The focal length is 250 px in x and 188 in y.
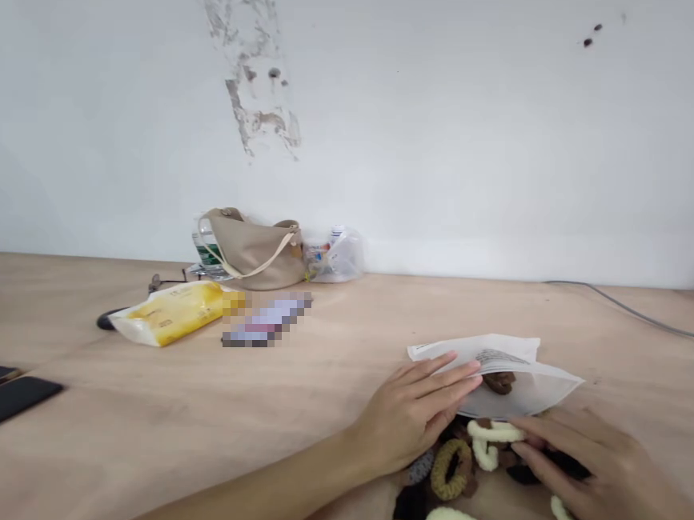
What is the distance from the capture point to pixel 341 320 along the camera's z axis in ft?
1.55

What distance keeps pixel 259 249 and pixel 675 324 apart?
0.80 m

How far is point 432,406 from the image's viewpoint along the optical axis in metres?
0.21

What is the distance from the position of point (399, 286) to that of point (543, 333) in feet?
1.03

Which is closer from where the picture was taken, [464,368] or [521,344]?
[464,368]

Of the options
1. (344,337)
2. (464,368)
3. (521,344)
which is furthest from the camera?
(344,337)

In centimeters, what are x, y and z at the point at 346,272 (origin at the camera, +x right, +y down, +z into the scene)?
(0.4, 3.6, 60.7)

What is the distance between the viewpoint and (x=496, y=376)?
0.919 feet

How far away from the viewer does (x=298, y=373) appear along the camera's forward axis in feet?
1.19

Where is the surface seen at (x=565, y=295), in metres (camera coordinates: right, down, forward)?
(0.474, 0.104, 0.459)

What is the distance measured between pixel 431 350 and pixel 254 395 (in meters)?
0.23

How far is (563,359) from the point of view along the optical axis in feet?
0.99

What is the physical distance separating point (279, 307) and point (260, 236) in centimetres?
19.0

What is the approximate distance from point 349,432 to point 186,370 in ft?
0.91

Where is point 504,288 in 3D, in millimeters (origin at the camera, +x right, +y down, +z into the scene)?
(364, 90, 523)

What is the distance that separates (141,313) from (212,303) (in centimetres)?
8.9

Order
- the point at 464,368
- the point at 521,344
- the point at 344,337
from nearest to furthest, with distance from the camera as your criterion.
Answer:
1. the point at 464,368
2. the point at 521,344
3. the point at 344,337

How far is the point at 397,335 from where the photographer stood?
1.338 ft

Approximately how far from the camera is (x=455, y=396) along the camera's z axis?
21.5cm

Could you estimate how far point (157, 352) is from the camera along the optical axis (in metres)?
0.47

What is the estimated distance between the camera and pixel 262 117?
593mm

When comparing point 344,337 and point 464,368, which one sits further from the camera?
point 344,337
